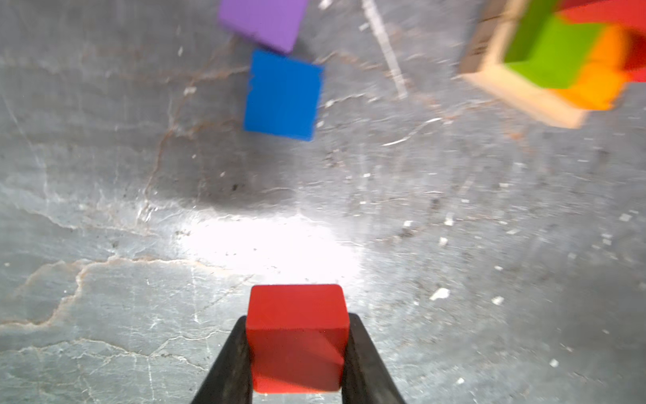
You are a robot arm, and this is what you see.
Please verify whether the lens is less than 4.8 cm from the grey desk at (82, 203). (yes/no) No.
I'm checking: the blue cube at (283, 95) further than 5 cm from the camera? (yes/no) Yes.
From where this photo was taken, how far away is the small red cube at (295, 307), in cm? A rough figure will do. I'd estimate 8 cm.
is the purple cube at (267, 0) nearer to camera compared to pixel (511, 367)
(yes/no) Yes.
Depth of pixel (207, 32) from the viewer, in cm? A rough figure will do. I'd say 10 cm.
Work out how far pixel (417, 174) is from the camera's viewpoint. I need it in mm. The depth is 155 mm.
